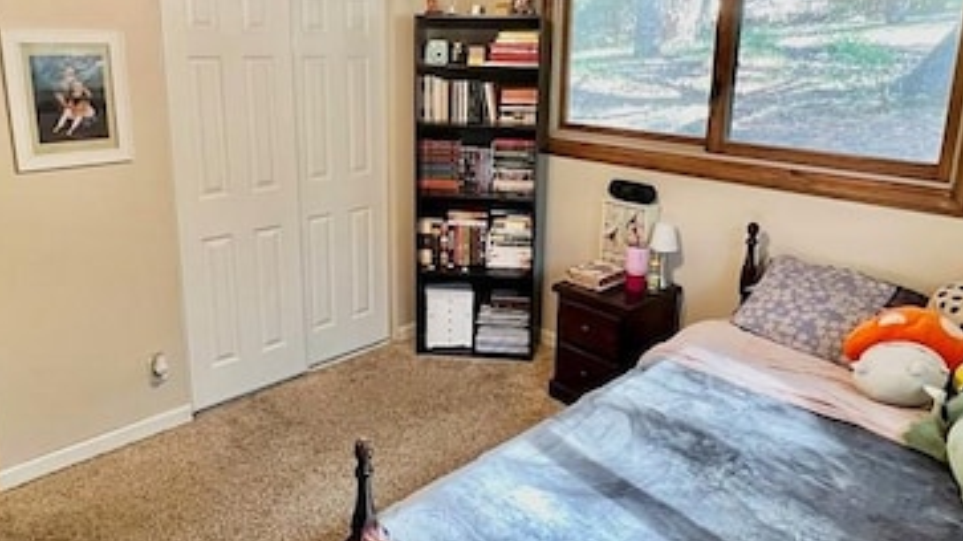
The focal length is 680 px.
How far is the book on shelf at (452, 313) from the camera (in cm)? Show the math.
Edge pixels: (448, 284), (448, 351)
Actual size ≈ 36.4 cm
Apparent size = 351 − 284 = 67 px
Depth = focal length × actual size / apparent size = 680 × 36.4 / 67 = 369.4 cm
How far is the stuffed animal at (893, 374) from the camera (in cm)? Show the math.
Edge pixels: (849, 373), (950, 373)
Actual size ≈ 31.0 cm
Apparent size = 950 − 849 = 101 px
Depth = focal length × actual size / apparent size = 680 × 31.0 / 101 = 208.7 cm
